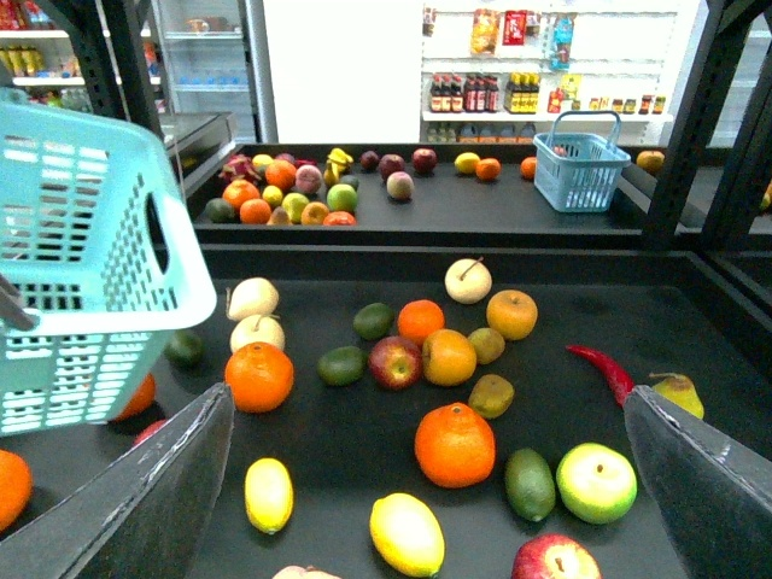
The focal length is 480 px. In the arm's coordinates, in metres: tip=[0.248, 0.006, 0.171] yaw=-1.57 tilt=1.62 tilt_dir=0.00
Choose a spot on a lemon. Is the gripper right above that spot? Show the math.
Lemon: at (409, 533)
Going straight down, the gripper lands: below the image
Offset right in the image ≈ 0.006 m
Offset up in the image ≈ 0.243 m
Image right, in the arm's axes = (cos(yaw), sin(yaw)) = (cos(-1.57), sin(-1.57)) = (0.001, -1.000)
Image up, in the arm's axes = (-sin(yaw), cos(yaw)) = (1.000, 0.001)
Move = offset right × image right + offset up × image up = 0.006 × (0.001, -1.000) + 0.243 × (1.000, 0.001) = (0.243, -0.006) m
Goal = tip + move = (0.248, 0.006) + (0.243, -0.006) = (0.491, 0.000) m
Distance to move = √(0.243² + (-0.006)²) = 0.243 m
Lined up (within 0.02 m)? 0.243 ≥ 0.02, so no
